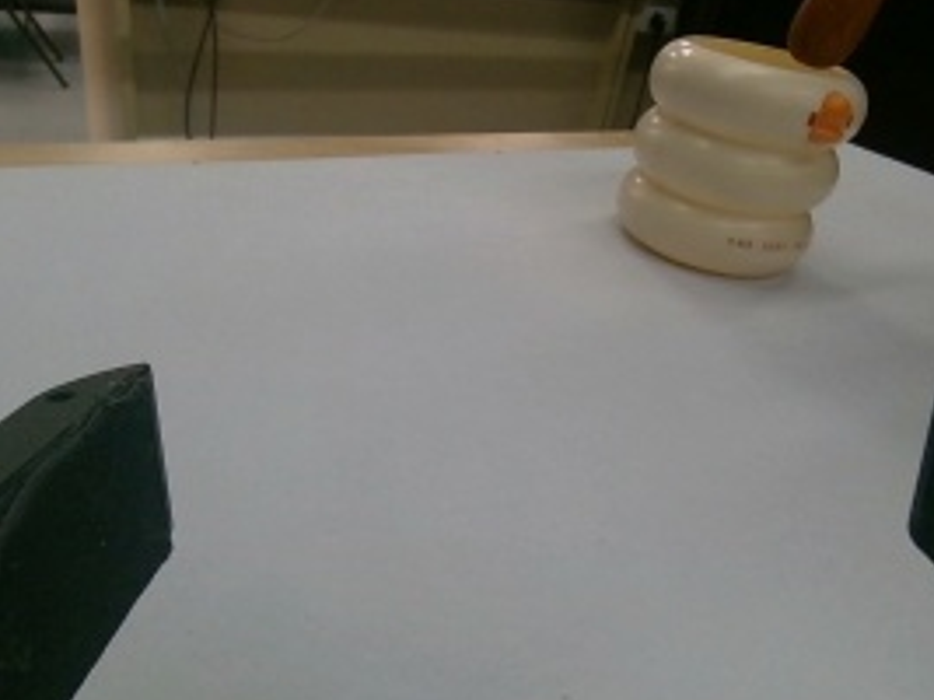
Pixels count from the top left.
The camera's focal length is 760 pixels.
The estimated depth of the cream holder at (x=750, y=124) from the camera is 13.5 inches.
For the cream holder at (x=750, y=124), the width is 3.8 inches.
